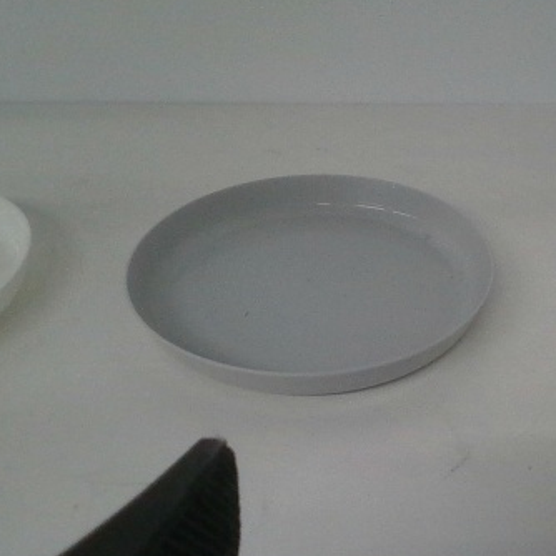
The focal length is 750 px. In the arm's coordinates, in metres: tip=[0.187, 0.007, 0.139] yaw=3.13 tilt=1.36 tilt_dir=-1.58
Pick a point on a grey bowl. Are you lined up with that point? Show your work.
Grey bowl: at (310, 280)
Going straight down, the gripper lands: below the image
Gap right in the image ≈ -0.042 m
Gap up in the image ≈ 0.264 m
Image right, in the arm's axes = (cos(yaw), sin(yaw)) = (cos(3.13), sin(3.13)) = (-1.000, 0.012)
Image up, in the arm's axes = (-sin(yaw), cos(yaw)) = (-0.012, -1.000)
Move = gap right * image right + gap up * image up = -0.042 * (-1.000, 0.012) + 0.264 * (-0.012, -1.000) = (0.039, -0.265) m
New position = tip + move = (0.187, 0.007) + (0.039, -0.265) = (0.226, -0.258) m
Length of the move = sqrt(0.039^2 + (-0.265)^2) = 0.268 m
Lined up (within 0.02 m)? 0.268 >= 0.02, so no
